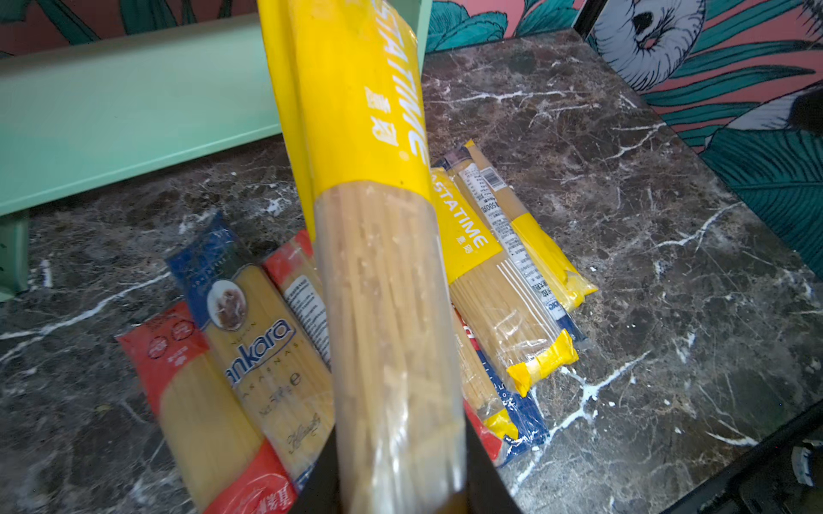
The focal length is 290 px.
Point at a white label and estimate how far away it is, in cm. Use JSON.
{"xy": [473, 177], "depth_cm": 38.1}
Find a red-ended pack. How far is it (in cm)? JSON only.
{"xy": [235, 479], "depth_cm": 24.6}
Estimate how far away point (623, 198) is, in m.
0.46
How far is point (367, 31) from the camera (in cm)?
10.8
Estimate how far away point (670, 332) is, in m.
0.37
